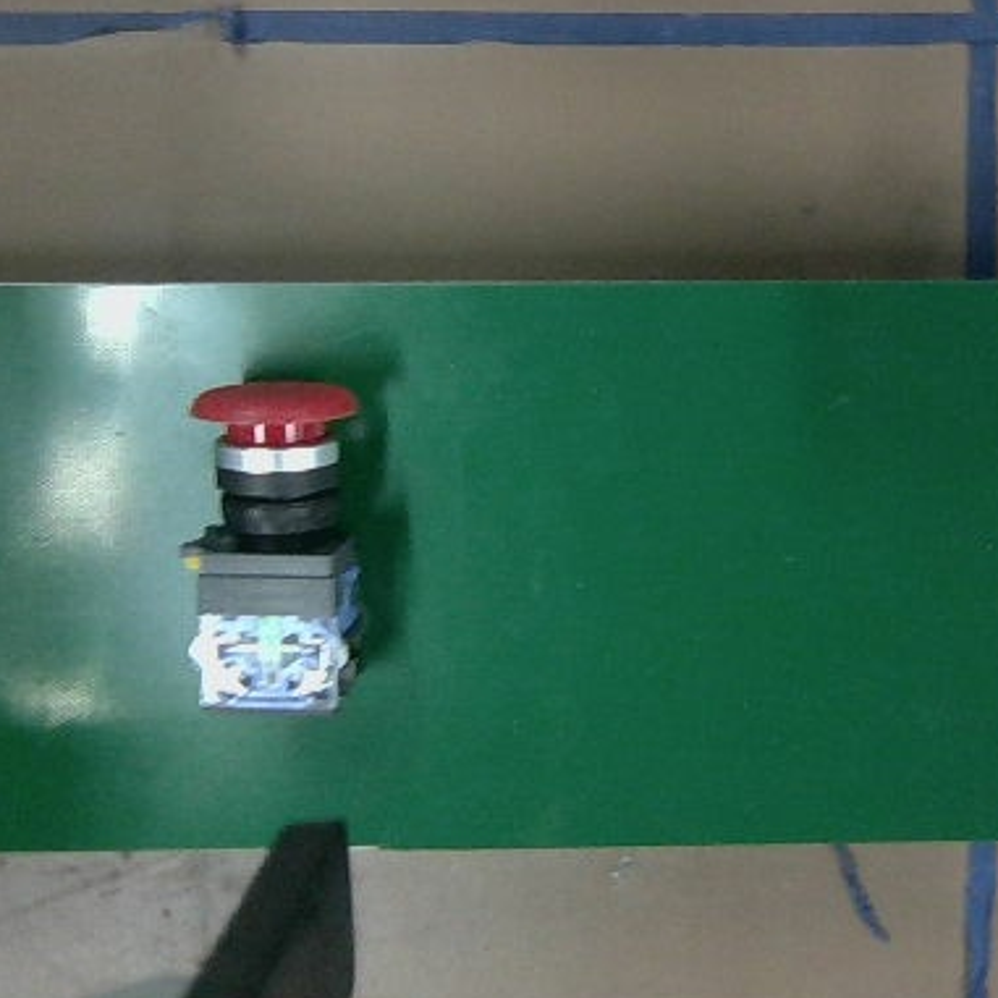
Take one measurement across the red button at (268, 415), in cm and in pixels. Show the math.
Real size ≈ 3.8 cm
Opposite edges: (192, 415), (354, 415)
Apparent size = 354 - 192 = 162 px
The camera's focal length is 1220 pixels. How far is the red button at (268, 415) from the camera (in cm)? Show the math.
Depth = focal length × real size / apparent size = 1220 × 3.8 / 162 = 28.6 cm
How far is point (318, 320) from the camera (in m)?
0.315
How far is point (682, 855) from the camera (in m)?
0.396
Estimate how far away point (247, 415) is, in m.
0.290
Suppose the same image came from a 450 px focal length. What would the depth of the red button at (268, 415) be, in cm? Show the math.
Depth = focal length × real size / apparent size = 450 × 3.8 / 162 = 10.6 cm
